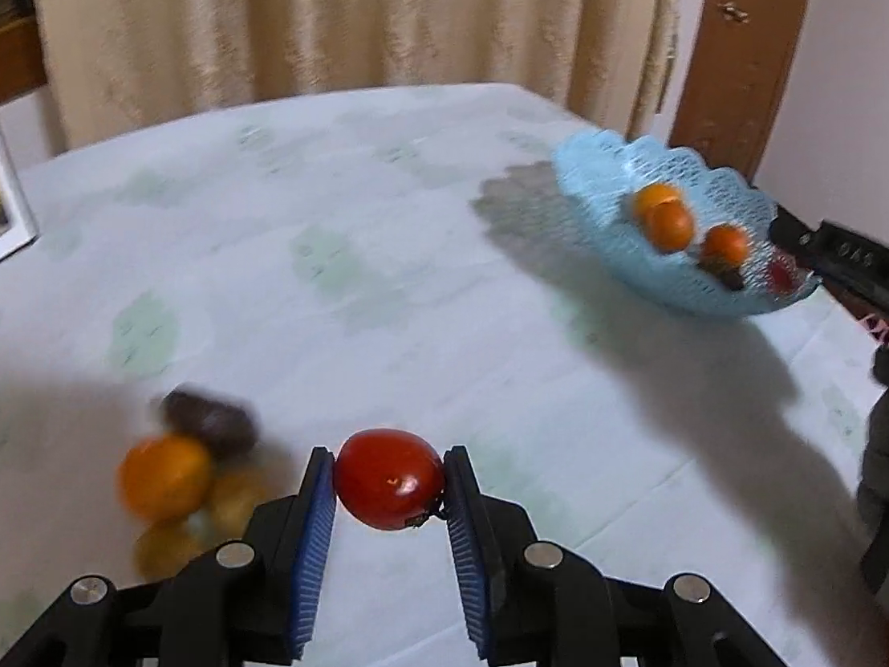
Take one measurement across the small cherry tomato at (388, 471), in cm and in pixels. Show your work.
Actual size ≈ 2.4 cm
Endpoints: (388, 429), (388, 530)
Apparent size = 530 − 429 = 101 px
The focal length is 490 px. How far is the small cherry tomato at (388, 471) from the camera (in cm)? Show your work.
Depth = focal length × actual size / apparent size = 490 × 2.4 / 101 = 11.6 cm
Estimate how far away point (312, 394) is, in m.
0.234
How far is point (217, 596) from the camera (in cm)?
6.3
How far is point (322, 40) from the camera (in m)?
0.685
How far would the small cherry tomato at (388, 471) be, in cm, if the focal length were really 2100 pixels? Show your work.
Depth = focal length × actual size / apparent size = 2100 × 2.4 / 101 = 49.9 cm
